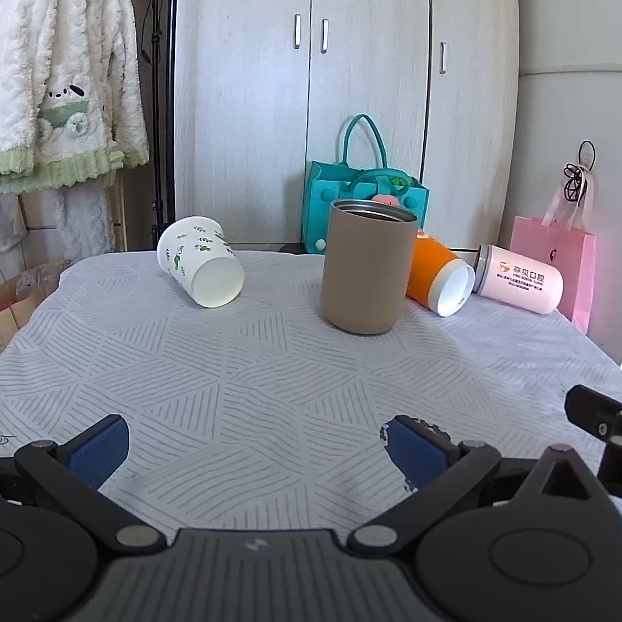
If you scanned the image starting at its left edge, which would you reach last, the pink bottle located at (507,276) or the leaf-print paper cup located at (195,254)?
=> the pink bottle
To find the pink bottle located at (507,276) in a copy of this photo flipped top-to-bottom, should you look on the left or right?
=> right
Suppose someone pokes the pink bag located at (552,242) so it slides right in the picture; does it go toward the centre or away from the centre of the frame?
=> away from the centre
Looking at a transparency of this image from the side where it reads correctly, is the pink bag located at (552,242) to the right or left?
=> right
